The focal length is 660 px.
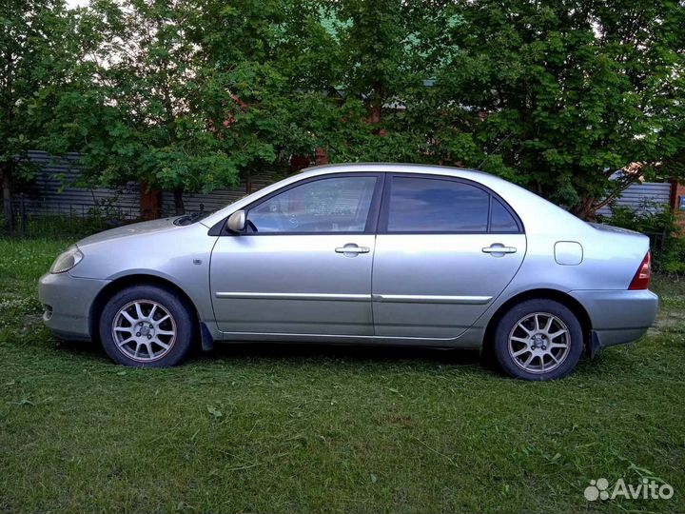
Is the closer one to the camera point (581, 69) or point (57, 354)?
point (57, 354)

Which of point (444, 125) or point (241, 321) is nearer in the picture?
point (241, 321)

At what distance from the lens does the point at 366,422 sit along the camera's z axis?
399 cm

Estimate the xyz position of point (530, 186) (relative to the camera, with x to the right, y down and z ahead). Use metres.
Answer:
(2.95, -1.11, 10.42)

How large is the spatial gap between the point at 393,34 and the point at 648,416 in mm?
7037

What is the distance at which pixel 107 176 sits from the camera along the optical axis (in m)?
9.77

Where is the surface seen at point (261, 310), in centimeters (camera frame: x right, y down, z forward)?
(-61, 40, 498)

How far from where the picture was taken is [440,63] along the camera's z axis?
10328mm

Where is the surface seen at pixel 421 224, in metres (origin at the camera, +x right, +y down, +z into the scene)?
(0.60, -0.25, 5.02)

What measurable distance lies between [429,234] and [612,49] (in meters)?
6.14

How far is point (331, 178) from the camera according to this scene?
5148mm

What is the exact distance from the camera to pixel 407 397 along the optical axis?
176 inches

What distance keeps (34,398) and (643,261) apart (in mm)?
4362

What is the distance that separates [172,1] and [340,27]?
2526mm

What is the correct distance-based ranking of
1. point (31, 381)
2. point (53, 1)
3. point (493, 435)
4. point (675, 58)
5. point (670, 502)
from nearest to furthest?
1. point (670, 502)
2. point (493, 435)
3. point (31, 381)
4. point (675, 58)
5. point (53, 1)

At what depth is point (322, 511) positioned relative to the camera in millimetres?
3070

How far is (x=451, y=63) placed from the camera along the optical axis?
993 cm

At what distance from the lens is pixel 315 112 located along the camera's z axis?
32.8ft

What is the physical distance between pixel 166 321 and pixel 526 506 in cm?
297

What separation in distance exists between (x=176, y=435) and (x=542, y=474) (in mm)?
1989

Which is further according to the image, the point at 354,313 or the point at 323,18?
the point at 323,18

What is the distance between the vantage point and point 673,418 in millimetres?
4219

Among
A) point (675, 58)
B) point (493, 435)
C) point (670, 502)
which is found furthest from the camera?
point (675, 58)
